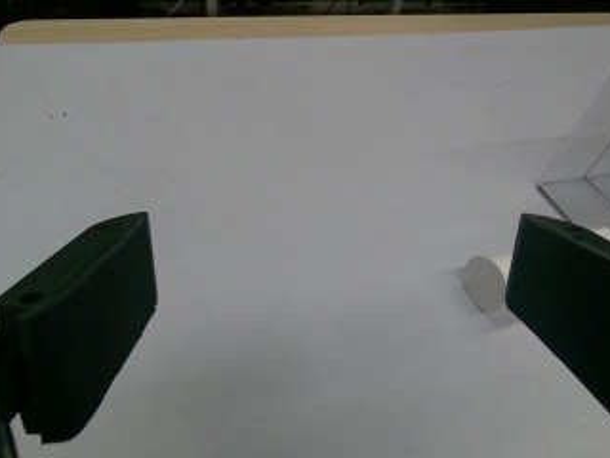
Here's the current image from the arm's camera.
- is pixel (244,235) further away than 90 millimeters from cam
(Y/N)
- Y
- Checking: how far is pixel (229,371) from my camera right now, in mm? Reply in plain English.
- The camera sees pixel (229,371) at a depth of 166 millimeters.
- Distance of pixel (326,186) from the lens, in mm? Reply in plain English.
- Seen from the camera, pixel (326,186) lies at a depth of 247 millimeters.
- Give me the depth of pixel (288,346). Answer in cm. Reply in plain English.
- Pixel (288,346) has a depth from the camera of 17.6 centimeters.
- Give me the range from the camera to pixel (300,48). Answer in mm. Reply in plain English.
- Along the camera's viewing axis, pixel (300,48) is 364 millimeters out.
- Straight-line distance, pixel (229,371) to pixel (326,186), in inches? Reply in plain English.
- Pixel (229,371) and pixel (326,186) are 4.9 inches apart.
